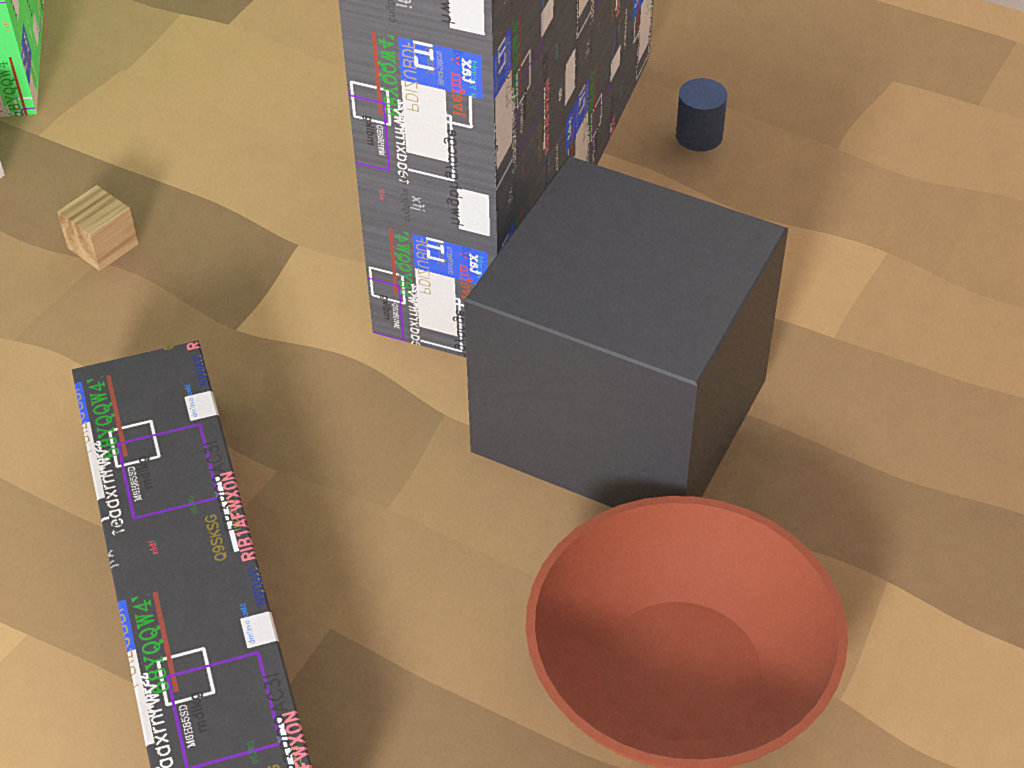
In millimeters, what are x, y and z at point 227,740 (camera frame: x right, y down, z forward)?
(-86, 108, 531)

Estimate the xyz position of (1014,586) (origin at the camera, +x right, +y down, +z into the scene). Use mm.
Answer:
(174, 70, 608)

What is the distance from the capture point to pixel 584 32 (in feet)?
2.20

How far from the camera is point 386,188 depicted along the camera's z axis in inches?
24.59

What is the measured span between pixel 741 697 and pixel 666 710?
0.03m

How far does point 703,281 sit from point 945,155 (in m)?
0.21

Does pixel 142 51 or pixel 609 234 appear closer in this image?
pixel 609 234

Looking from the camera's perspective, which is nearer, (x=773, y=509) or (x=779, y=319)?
(x=773, y=509)

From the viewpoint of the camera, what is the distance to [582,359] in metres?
0.58

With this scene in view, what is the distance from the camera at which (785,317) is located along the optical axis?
2.270 ft

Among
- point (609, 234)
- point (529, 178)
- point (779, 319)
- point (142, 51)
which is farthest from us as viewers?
point (142, 51)

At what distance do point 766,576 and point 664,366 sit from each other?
0.272 ft

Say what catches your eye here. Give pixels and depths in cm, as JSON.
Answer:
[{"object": "cube", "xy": [98, 227], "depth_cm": 70.0}, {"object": "bowl", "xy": [686, 632], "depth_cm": 59.2}]

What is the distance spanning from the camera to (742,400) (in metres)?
0.64

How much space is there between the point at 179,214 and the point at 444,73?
0.20 meters

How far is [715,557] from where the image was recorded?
0.60m

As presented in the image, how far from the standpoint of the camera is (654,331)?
576 millimetres

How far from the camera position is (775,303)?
2.081ft
